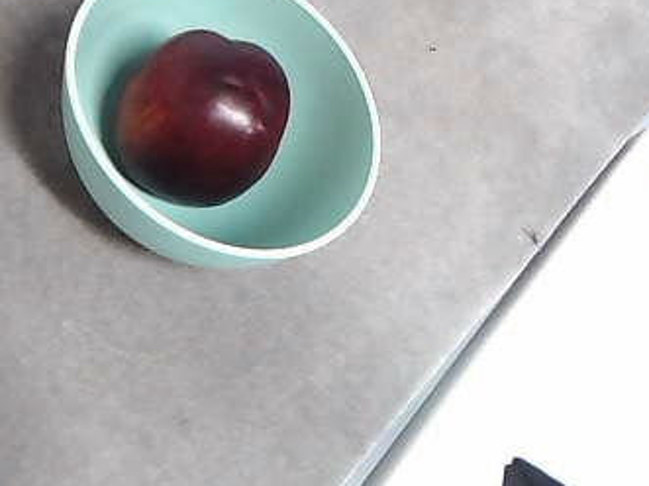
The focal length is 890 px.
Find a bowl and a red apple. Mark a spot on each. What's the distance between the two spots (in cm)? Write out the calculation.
Bowl: pixel (310, 194), depth ≈ 34.0 cm
Red apple: pixel (202, 110), depth ≈ 30.3 cm
Gap in the image plane ≈ 4.7 cm
Depth gap = 34.0 − 30.3 = 3.7 cm
Total distance = √(gap in the image plane² + depth gap²) = √(4.7² + 3.7²) = 6.0 cm
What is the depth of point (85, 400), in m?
0.308
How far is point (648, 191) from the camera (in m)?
0.483
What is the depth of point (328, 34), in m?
0.343
